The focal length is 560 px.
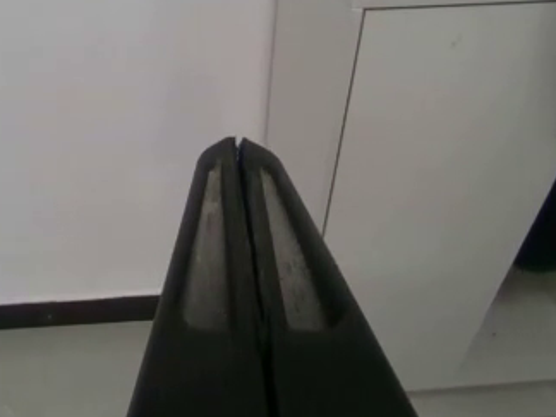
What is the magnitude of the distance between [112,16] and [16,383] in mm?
646

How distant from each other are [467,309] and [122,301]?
1.842ft

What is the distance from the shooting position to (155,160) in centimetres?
79.1

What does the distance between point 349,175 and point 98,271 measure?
56.8cm

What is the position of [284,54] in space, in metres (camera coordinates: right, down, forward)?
(0.005, -0.177, 0.642)

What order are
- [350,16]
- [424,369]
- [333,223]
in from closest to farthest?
[350,16]
[333,223]
[424,369]

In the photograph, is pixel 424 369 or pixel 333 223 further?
pixel 424 369

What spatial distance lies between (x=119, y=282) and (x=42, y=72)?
420 mm

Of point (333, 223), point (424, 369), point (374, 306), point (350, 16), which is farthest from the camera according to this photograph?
point (424, 369)

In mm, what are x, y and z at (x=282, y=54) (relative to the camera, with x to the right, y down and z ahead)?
(3, -180, 651)

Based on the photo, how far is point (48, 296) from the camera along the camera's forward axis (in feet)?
3.099

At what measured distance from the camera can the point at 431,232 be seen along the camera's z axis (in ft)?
2.003

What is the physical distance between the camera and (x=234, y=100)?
2.462 feet

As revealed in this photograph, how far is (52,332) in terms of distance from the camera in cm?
97.5

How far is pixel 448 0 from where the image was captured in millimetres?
427

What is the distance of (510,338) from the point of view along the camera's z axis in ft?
3.085

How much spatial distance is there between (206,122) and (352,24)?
0.372 meters

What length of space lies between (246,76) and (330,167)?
26.8cm

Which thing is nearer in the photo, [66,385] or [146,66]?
[146,66]

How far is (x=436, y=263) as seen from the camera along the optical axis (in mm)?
653

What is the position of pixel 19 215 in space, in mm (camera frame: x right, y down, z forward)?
(-394, 11, 808)

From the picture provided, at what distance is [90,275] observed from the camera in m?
0.928

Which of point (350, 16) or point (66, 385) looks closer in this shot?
point (350, 16)
